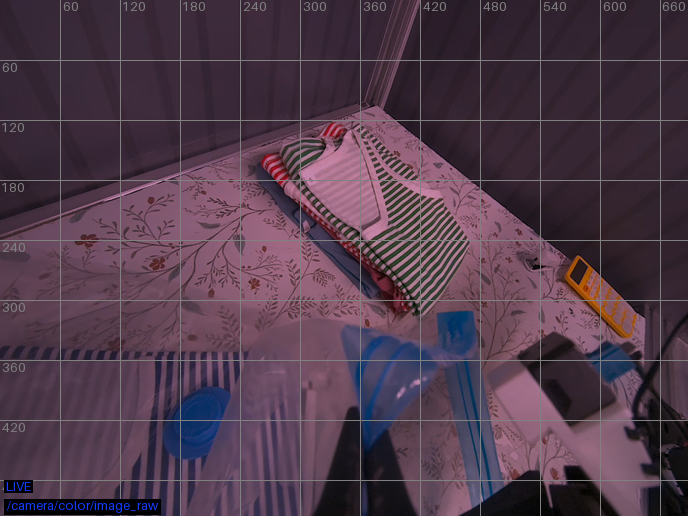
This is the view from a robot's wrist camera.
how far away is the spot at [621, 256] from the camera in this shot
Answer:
53.1 centimeters
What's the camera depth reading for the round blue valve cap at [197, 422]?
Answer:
25.2 centimeters
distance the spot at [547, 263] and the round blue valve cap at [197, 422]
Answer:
54.9 centimeters
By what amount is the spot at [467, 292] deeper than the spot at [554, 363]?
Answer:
31.6 centimeters
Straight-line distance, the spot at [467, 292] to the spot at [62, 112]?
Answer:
53.6 centimeters
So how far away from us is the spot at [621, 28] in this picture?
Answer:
40.5 centimeters
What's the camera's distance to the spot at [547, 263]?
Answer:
48.8 centimeters
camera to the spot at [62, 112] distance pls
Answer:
32.3 centimeters
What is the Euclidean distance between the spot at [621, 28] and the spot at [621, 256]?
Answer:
36.6 centimeters
